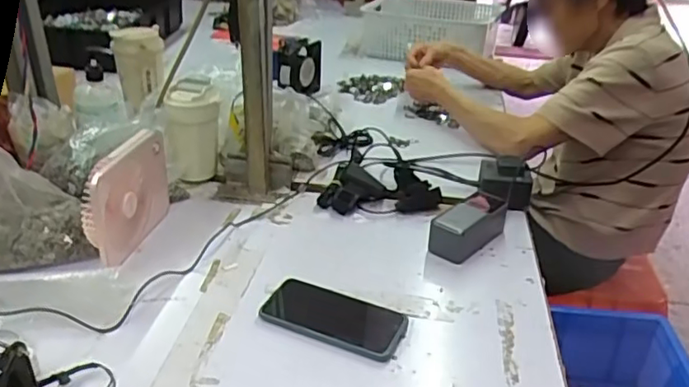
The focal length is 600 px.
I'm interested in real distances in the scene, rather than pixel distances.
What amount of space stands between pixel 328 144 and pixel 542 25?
29.69 inches

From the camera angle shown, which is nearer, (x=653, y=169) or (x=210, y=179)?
(x=210, y=179)

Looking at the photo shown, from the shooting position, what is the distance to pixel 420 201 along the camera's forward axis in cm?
93.4

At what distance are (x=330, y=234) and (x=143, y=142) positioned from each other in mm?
282

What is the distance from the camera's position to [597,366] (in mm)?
998

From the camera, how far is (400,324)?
682 millimetres

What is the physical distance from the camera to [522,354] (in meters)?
0.657

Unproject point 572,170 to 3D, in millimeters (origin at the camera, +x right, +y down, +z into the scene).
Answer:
(450, -46, 1193)

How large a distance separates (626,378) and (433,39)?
907 mm

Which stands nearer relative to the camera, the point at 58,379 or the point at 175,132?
the point at 58,379

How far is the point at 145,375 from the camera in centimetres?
62.2

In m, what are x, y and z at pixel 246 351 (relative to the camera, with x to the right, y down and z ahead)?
(-0.106, 0.170, 0.652)

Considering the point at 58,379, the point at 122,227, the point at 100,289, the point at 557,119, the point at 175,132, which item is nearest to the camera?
the point at 58,379

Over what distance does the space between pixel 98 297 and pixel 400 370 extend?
34.2 centimetres

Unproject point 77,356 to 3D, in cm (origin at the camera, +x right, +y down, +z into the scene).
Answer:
(-28.4, 17.4, 64.3)

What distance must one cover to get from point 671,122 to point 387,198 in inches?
22.94

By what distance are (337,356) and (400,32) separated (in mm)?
1087

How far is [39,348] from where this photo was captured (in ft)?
2.174

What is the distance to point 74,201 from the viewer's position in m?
0.789

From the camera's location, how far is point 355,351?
2.131 feet

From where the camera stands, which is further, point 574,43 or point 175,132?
point 574,43

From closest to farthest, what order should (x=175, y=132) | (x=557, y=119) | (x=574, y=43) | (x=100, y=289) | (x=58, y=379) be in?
(x=58, y=379) → (x=100, y=289) → (x=175, y=132) → (x=557, y=119) → (x=574, y=43)

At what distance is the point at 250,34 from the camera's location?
32.13 inches
